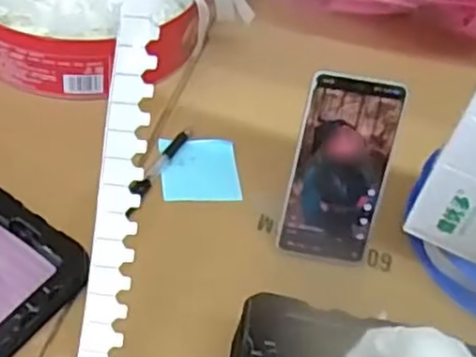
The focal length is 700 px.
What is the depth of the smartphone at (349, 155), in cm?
59.6
